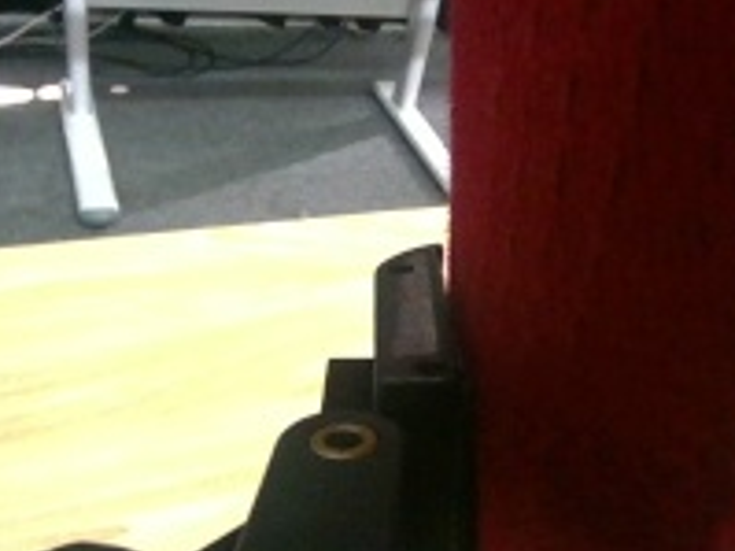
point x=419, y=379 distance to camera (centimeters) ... 8.5
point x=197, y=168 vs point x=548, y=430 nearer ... point x=548, y=430
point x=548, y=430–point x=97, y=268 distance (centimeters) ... 40.8
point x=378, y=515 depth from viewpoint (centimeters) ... 6.4
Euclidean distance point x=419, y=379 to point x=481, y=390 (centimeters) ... 0.7
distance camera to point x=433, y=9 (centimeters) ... 179.6
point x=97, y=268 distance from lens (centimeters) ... 44.5
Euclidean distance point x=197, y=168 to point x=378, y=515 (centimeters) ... 162.7
